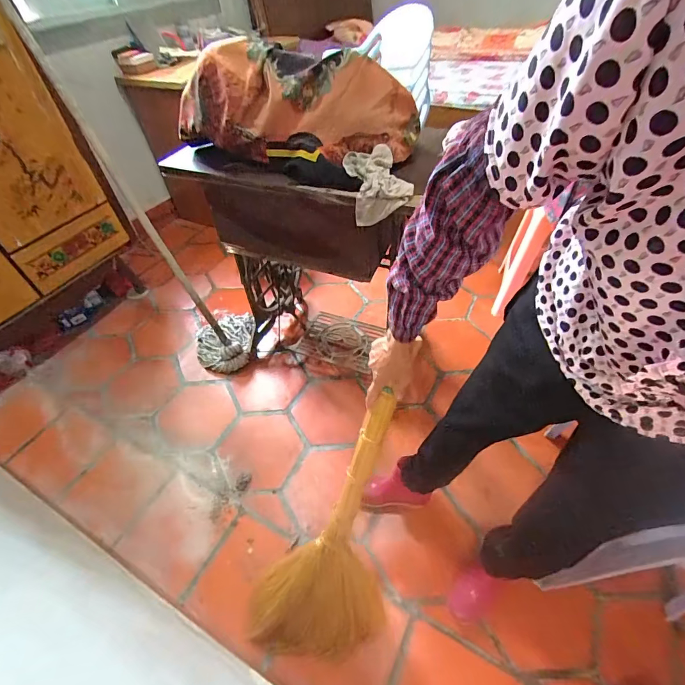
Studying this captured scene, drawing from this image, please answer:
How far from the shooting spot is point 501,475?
1.014 meters

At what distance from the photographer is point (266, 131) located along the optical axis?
78.0cm

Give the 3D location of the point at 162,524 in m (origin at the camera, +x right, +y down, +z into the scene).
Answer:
(-0.494, 0.499, 1.013)

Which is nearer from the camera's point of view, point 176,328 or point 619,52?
point 619,52

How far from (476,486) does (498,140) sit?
943 millimetres

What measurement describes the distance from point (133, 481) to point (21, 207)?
2.960ft

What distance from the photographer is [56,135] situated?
3.745 ft

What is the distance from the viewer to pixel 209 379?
1333mm

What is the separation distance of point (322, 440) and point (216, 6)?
6.840 ft

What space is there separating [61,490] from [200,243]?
1221 mm

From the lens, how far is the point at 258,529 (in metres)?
1.013

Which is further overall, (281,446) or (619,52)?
(281,446)

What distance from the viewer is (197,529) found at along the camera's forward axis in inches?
39.60

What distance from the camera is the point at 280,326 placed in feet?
4.973

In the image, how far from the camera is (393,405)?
63.6 centimetres

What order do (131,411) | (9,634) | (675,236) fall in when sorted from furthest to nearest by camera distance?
1. (131,411)
2. (9,634)
3. (675,236)

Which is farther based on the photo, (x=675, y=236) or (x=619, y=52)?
(x=675, y=236)

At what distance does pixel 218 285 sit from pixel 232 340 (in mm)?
430

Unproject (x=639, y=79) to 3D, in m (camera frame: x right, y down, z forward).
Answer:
(0.140, -0.124, 0.174)

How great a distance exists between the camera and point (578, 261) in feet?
1.370

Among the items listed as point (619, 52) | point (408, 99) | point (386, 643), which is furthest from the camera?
point (386, 643)

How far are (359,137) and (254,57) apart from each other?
25.4 cm

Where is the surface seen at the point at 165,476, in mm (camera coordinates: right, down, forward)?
(-526, 397, 1095)
